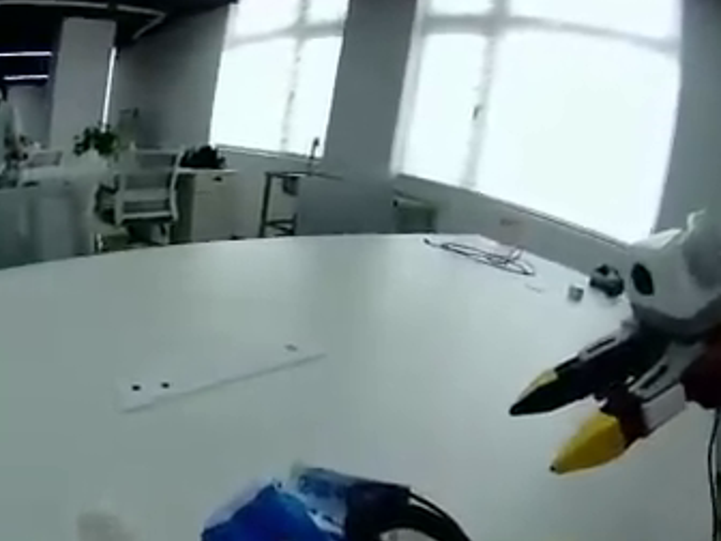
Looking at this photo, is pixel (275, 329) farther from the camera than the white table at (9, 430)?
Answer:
Yes.
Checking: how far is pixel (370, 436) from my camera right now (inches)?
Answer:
17.5 in.
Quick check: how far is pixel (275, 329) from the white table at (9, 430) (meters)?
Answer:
0.411 m.
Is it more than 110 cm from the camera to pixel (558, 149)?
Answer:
Yes.
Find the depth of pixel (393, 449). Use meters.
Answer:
0.431 m.
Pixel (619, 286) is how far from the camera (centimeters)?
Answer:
152.6 cm.
